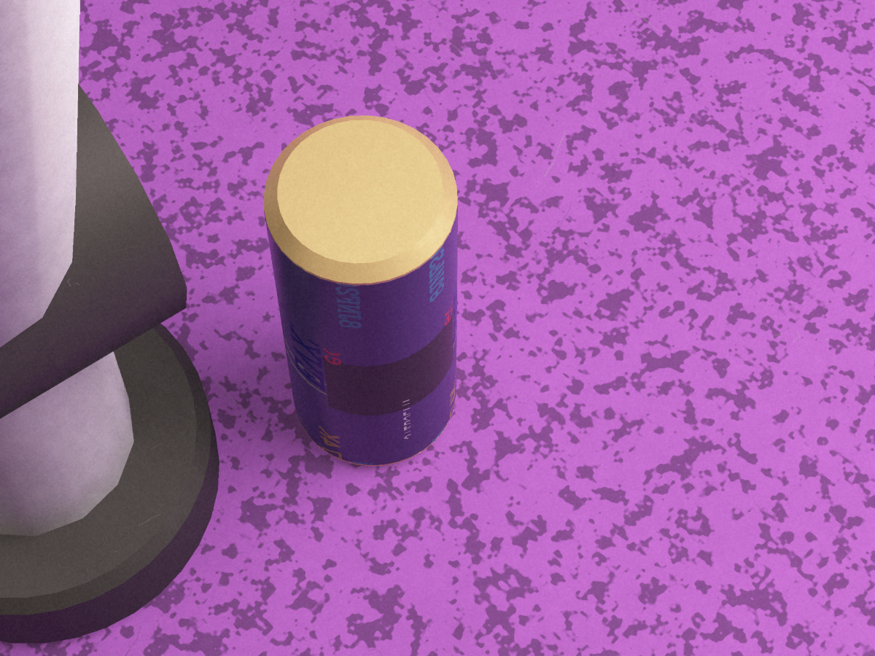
Between the can located at column 367, row 285 and the spot at pixel column 19, row 531, the distance is 5.7 inches.
Between the spot at pixel column 132, row 391 and the spot at pixel column 765, row 294, the distance is 8.4 inches.
Between the spot at pixel column 83, row 42 and the spot at pixel column 68, row 203, the distance is 12.3 inches.
Between the spot at pixel column 58, row 349 and the spot at pixel column 464, row 317, the distance is 8.1 inches.
